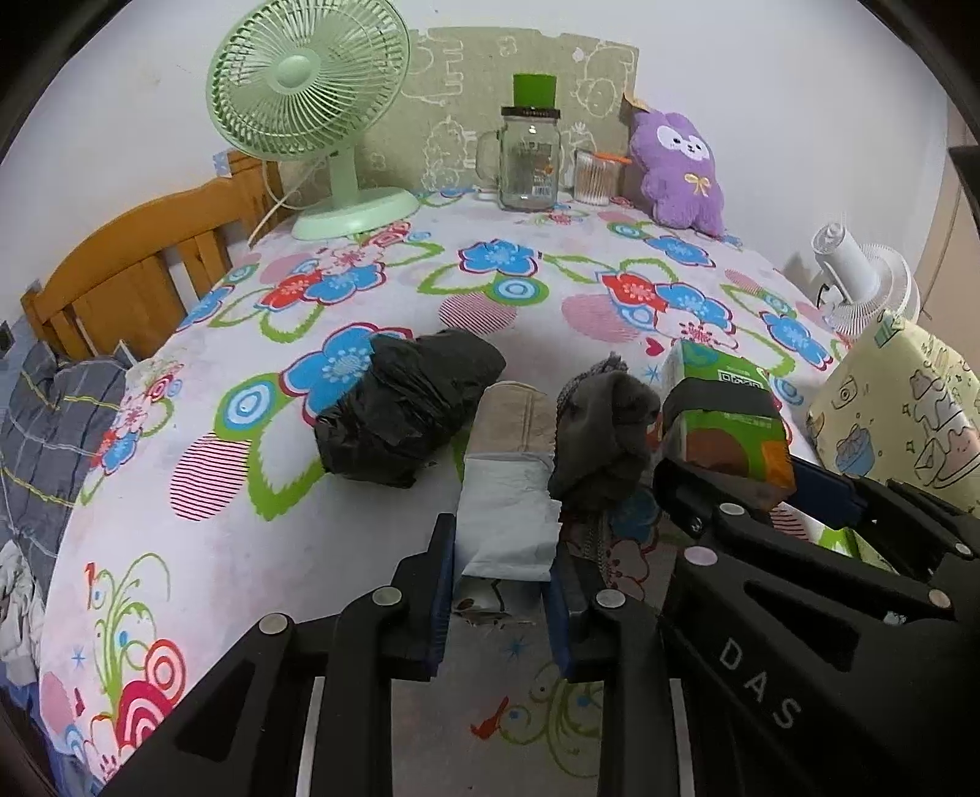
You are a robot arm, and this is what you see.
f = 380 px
What's the range from the camera to the crumpled black bag (metres)? Leave out the unit.
0.149
the crumpled black bag, width
Report lengths in metres. Leave out the unit.
0.048
Estimate the camera's range to the dark grey sock. Report lengths in metres. Leave out the unit.
0.118
Is it the purple plush toy or the flowered tablecloth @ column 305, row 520 that's farther from the camera?
purple plush toy
How far is the tissue pack from me, looking through this camera (metres)? Leave out the unit.
0.120
